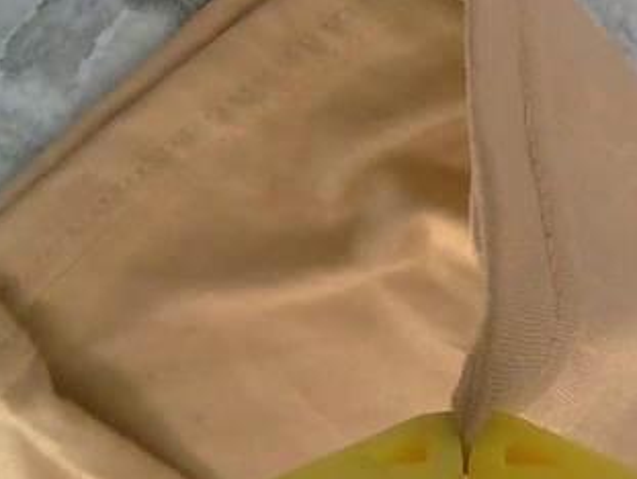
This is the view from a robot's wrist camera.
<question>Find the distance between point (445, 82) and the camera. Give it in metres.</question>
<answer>0.160 metres</answer>
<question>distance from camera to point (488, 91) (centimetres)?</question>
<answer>14.7 centimetres</answer>
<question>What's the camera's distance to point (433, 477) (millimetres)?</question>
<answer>76 millimetres</answer>
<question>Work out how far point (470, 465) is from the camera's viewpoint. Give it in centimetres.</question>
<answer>7.8 centimetres</answer>
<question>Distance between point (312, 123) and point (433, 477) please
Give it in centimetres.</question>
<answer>9.7 centimetres</answer>
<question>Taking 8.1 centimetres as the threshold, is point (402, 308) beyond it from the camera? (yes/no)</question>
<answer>yes</answer>
